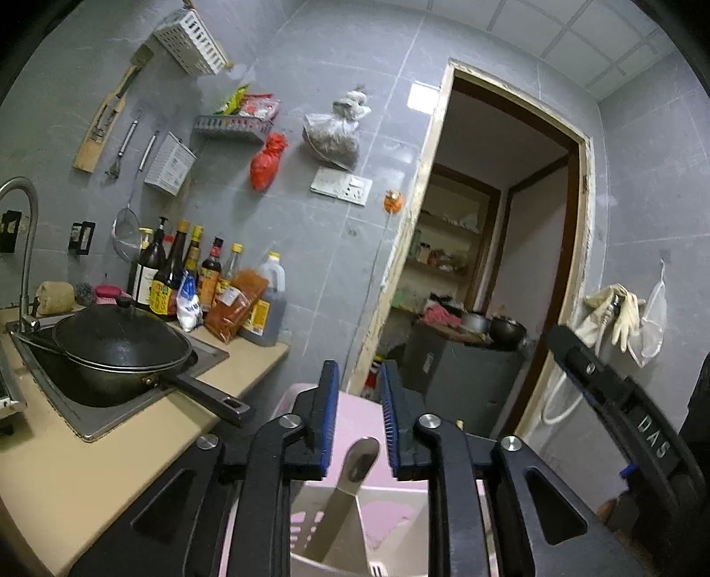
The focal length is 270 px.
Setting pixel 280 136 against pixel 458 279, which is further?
pixel 458 279

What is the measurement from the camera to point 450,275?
208.9 centimetres

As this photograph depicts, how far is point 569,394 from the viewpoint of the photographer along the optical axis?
2.509 ft

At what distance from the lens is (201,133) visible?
26.91 inches

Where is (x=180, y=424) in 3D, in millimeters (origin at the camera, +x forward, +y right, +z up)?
(276, -233, -166)

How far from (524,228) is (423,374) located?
3.918 feet

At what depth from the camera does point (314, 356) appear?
31.50 inches

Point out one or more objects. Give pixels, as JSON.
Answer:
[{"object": "metal utensil handle", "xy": [351, 484]}, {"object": "white slotted plastic utensil holder", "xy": [329, 528]}]

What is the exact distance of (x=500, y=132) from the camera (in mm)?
1328

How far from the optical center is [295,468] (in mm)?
64

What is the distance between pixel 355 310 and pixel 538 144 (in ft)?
5.09

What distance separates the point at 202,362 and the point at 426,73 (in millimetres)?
1155

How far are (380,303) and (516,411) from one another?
29.66 inches

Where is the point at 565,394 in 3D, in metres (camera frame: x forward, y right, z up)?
(0.782, 0.810, -0.371)

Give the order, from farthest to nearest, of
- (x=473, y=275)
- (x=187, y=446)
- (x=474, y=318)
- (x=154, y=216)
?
(x=473, y=275) → (x=474, y=318) → (x=154, y=216) → (x=187, y=446)

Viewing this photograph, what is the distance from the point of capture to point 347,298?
2.593 feet

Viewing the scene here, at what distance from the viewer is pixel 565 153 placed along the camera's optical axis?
3.595 ft

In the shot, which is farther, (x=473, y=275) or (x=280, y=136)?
(x=473, y=275)
